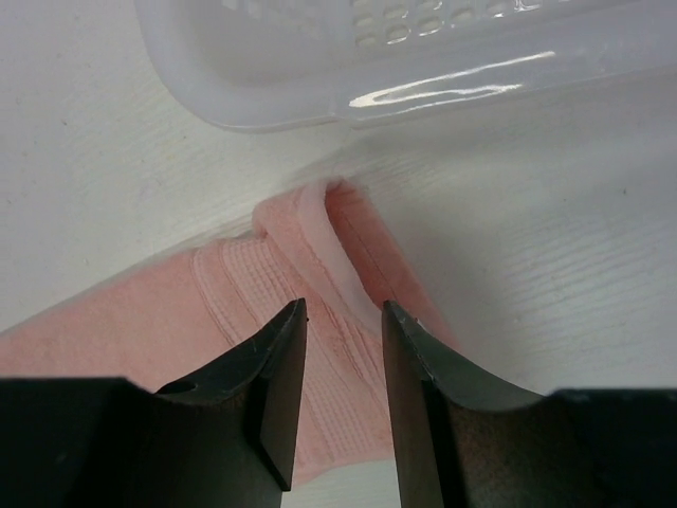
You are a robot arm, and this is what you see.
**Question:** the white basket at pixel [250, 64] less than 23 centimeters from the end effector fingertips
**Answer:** Yes.

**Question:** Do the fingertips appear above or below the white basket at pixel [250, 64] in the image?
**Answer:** Below.

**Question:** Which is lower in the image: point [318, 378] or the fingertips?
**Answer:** Point [318, 378].

